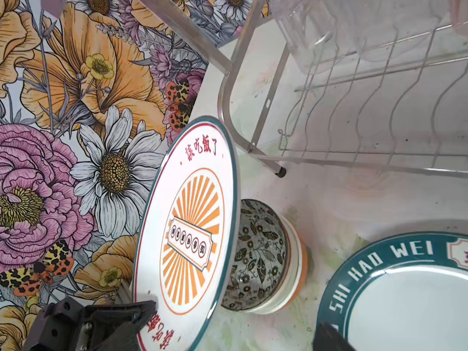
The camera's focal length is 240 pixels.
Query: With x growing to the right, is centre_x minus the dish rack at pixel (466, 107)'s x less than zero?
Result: Yes
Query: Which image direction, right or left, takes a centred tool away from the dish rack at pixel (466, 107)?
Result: Left
